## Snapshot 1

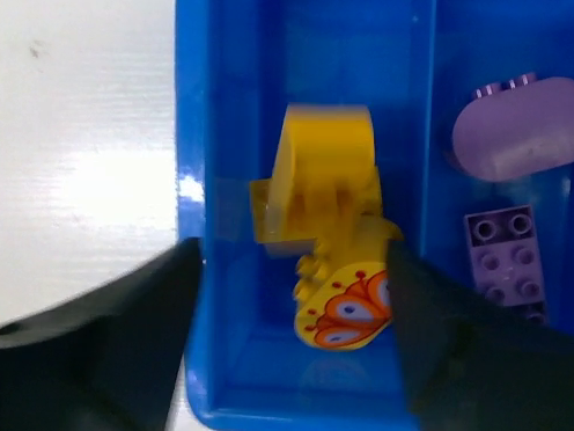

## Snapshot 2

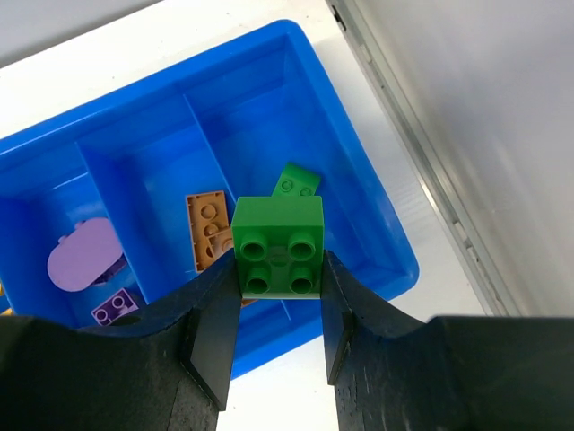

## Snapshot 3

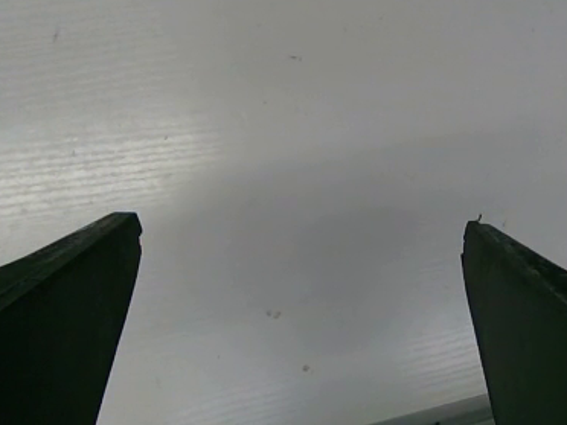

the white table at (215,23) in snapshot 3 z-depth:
363 millimetres
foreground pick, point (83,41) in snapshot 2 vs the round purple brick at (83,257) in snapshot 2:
The round purple brick at (83,257) in snapshot 2
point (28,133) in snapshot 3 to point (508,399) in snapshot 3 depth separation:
239 millimetres
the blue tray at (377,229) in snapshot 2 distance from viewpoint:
240 millimetres
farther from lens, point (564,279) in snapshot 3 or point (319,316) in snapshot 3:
Point (319,316) in snapshot 3
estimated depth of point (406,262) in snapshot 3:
386 millimetres
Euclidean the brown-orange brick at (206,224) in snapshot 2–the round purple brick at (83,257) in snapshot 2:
93 millimetres
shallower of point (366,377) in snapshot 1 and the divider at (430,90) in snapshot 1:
The divider at (430,90) in snapshot 1
